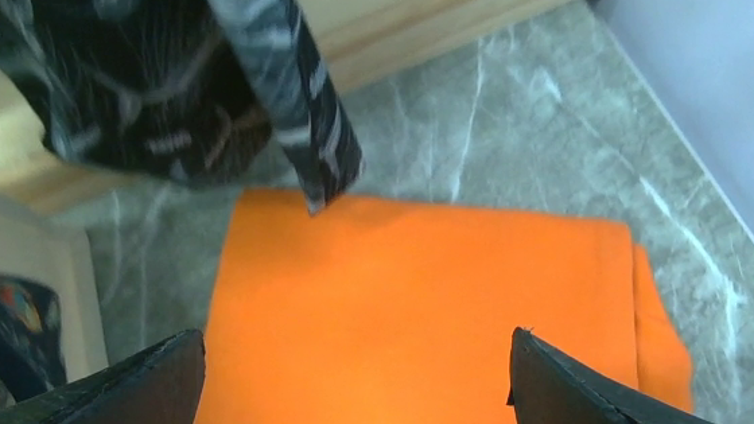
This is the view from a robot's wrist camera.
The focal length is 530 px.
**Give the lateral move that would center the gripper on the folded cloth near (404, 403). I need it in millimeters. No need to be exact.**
23 millimetres right, more or less.

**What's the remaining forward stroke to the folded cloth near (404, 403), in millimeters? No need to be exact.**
Approx. 56 millimetres.

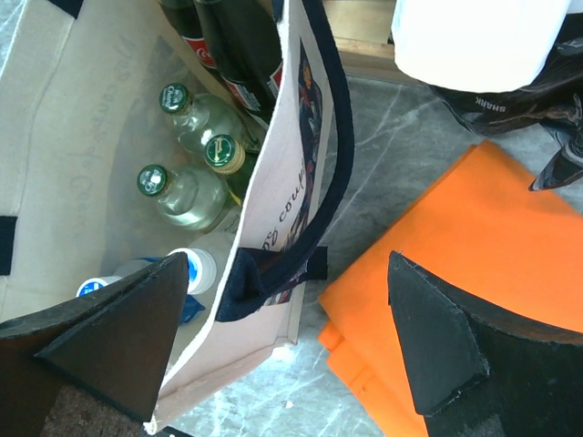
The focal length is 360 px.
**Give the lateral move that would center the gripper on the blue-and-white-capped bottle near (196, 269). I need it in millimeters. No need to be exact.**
61 millimetres left, more or less.

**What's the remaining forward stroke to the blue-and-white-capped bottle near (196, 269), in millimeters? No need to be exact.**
Approx. 39 millimetres.

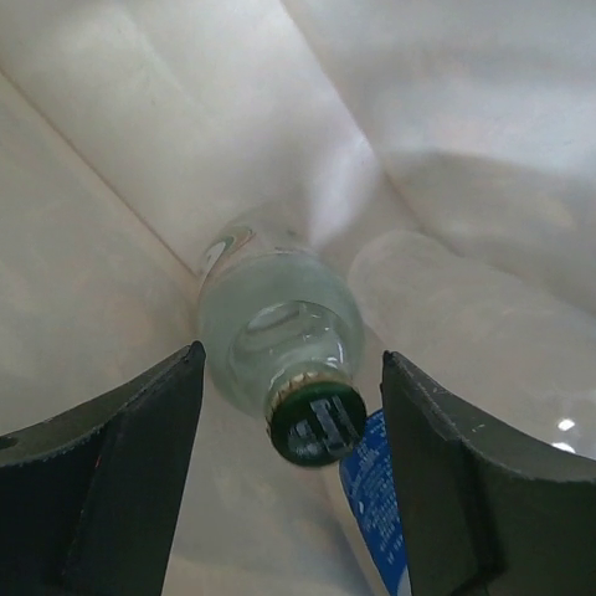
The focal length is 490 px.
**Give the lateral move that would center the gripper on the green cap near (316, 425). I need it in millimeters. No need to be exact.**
7 millimetres right, more or less.

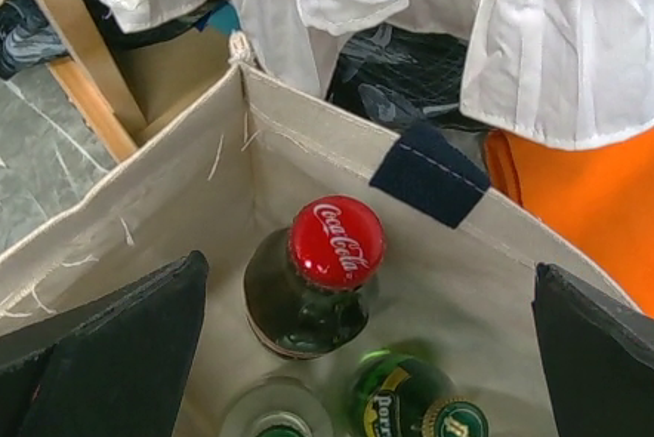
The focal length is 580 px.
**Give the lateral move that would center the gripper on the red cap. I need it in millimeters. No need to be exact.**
10 millimetres left, more or less.

